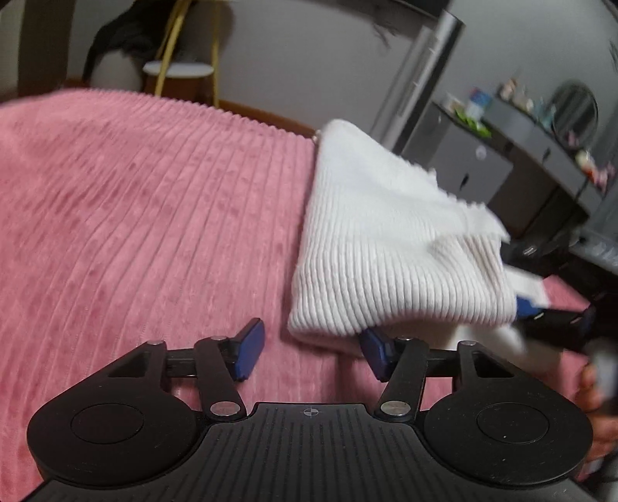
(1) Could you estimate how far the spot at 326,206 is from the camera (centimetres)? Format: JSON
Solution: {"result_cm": 19.4}
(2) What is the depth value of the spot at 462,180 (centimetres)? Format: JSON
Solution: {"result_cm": 115.2}
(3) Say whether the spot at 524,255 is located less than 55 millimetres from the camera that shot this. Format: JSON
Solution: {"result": false}
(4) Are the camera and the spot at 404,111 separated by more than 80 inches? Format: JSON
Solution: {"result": false}
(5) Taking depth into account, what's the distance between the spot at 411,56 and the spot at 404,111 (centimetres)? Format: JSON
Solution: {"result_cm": 37.3}
